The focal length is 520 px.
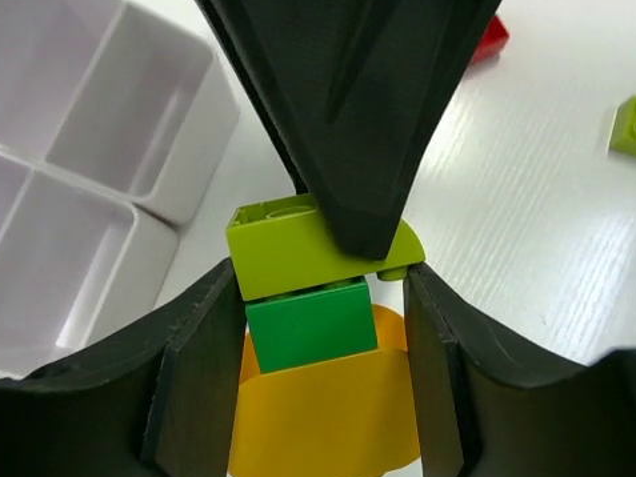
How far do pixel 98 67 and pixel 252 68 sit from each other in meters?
0.196

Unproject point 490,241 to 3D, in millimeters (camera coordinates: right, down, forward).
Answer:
(108, 2, 322)

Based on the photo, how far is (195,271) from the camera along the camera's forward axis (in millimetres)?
332

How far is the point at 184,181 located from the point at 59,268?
8.5 centimetres

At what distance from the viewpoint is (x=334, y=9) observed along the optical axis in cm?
10.3

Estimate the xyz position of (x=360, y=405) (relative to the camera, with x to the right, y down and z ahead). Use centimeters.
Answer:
(1.2, 4.5, 14.3)

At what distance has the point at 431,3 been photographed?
0.349ft

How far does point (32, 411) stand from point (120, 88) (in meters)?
0.271

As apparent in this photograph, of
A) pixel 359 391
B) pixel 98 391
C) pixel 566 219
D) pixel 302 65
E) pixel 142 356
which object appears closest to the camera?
pixel 98 391

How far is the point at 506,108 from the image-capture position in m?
0.336

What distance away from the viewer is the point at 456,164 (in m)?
0.332

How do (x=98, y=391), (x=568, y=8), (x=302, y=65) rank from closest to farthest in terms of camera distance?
(x=98, y=391)
(x=302, y=65)
(x=568, y=8)

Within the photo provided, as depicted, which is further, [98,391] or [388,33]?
[388,33]

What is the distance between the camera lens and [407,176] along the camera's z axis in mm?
121

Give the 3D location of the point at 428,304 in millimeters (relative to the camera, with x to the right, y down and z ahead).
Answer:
(23, 14, 108)

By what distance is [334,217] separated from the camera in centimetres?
12.0

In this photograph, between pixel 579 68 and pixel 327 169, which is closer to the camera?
pixel 327 169

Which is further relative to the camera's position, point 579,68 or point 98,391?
point 579,68

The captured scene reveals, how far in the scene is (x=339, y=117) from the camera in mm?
111

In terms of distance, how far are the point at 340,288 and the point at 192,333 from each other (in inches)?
1.81

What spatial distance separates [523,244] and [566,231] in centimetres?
2.9

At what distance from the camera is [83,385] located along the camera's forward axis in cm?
6.7
